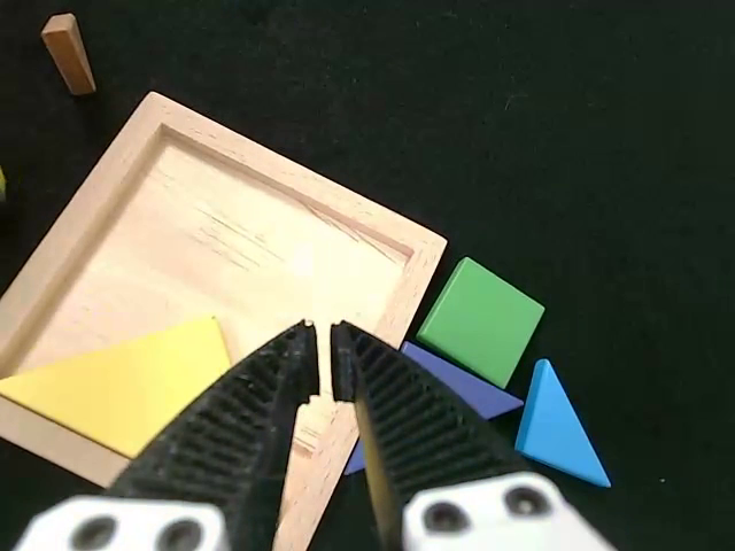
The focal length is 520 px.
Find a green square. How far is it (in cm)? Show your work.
Position in the image: (480, 321)
Edges: (438, 296), (525, 346)
Span in pixels = √((525 - 438)² + (346 - 296)²) = 100 px
True span ≈ 3.6 cm
Distance = focal length × true span / span in pixels = 520 × 3.6 / 100 = 18.7 cm
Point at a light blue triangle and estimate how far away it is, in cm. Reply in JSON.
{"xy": [552, 436], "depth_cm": 18.2}
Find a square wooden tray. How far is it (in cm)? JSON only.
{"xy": [192, 220], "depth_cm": 18.6}
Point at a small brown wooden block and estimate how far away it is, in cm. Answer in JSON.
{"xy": [62, 39], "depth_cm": 16.6}
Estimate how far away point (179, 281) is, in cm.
18.1
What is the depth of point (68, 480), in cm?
16.0
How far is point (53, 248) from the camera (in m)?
0.175
